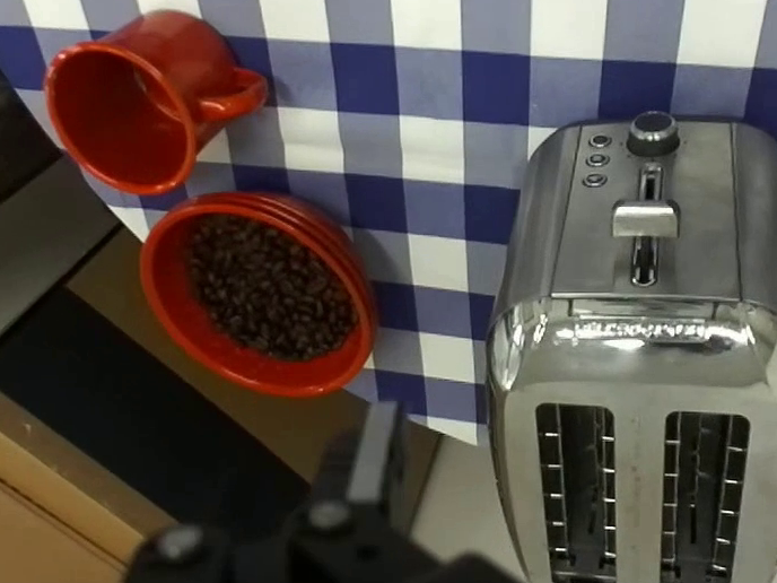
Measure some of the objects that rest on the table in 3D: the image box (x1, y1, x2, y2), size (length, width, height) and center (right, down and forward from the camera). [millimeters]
red mug: [44, 10, 268, 194]; [106, 89, 78]; [-134, -121, 518] mm

